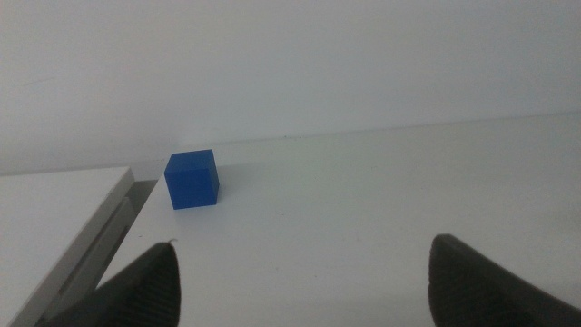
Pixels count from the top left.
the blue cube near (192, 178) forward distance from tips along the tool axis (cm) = 33
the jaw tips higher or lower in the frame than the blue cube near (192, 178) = lower
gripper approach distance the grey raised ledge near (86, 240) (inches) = 12
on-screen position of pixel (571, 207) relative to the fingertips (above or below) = above
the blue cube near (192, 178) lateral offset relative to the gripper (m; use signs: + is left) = +0.11
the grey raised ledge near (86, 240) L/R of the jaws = left
